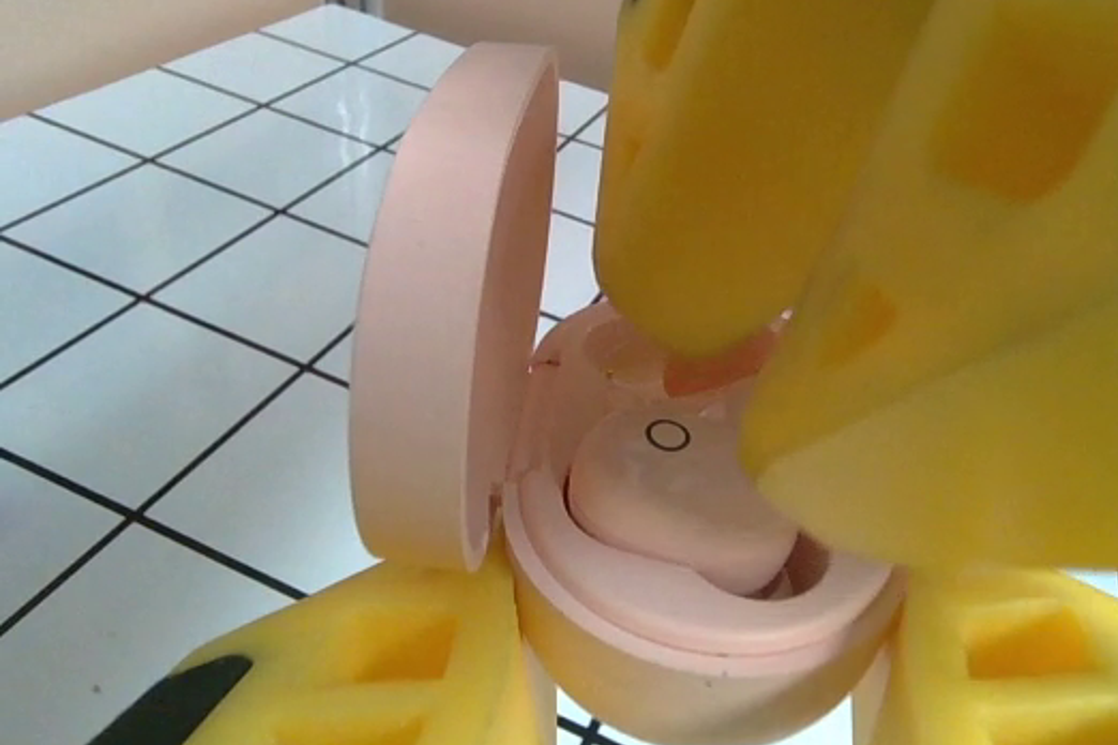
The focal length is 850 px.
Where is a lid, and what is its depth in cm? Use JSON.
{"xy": [459, 238], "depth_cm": 6.3}
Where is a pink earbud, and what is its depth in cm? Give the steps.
Pixel: (658, 489)
Opposite edges: (579, 448), (795, 532)
Apparent size = sqrt((795 - 579)**2 + (532 - 448)**2) = 232 px
True size ~ 2.1 cm
Distance = focal length * true size / apparent size = 850 * 2.1 / 232 = 7.7 cm
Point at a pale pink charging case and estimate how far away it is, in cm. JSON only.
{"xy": [474, 420], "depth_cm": 6.7}
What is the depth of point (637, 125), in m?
0.083
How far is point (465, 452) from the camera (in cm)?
6.5
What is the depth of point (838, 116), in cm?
8.1
